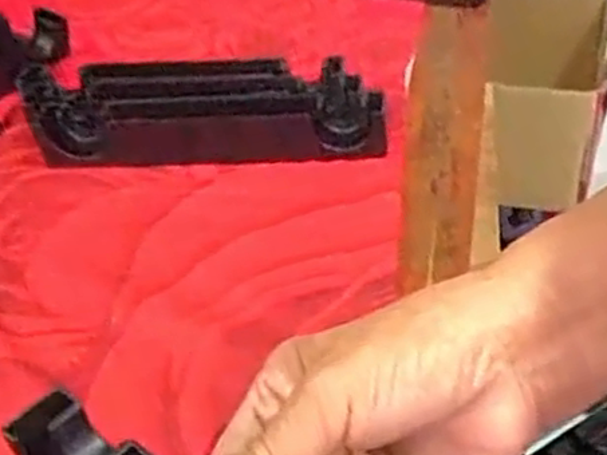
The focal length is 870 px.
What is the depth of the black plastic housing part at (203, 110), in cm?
51.0
